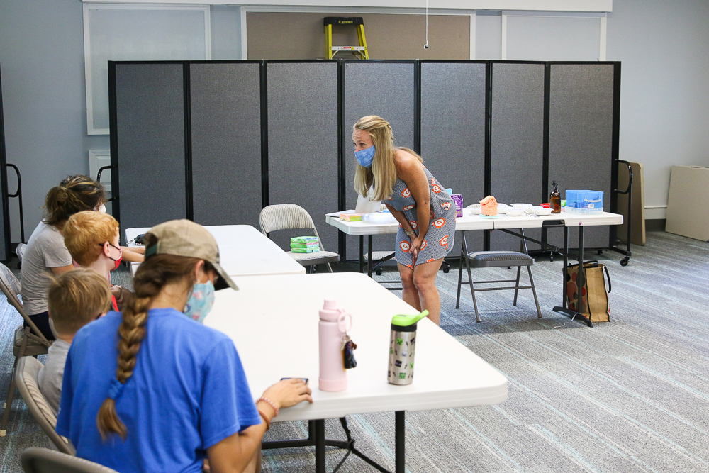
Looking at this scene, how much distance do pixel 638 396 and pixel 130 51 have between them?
5.57 meters

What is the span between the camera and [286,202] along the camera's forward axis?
20.8ft

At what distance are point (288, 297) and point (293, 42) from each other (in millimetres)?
5079

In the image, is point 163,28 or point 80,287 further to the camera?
point 163,28

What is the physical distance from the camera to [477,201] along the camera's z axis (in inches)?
261

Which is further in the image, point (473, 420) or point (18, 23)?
point (18, 23)

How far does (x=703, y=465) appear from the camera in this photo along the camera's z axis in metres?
2.59

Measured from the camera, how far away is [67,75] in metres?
6.74

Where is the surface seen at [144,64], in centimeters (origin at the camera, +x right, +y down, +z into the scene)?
(-185, -151, 609)

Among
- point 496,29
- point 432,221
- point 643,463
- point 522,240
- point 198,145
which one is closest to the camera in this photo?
point 643,463

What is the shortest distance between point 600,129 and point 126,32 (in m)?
4.70

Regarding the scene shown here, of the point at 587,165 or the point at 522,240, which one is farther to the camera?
the point at 587,165

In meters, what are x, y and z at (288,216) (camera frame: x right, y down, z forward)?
(-0.48, -0.14, 5.01)

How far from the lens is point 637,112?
26.7 feet

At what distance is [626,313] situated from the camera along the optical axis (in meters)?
4.80

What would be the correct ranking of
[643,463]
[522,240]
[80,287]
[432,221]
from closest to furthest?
[80,287] → [643,463] → [432,221] → [522,240]

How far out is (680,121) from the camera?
829cm

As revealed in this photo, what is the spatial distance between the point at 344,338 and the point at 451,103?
5.25 metres

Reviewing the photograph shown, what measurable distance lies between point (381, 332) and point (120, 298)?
1274 millimetres

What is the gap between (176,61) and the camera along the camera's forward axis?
6.09m

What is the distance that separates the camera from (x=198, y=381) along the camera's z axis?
126 centimetres

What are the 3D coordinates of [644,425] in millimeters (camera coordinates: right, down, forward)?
(1238, 809, 2961)

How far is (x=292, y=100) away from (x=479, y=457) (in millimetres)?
4292
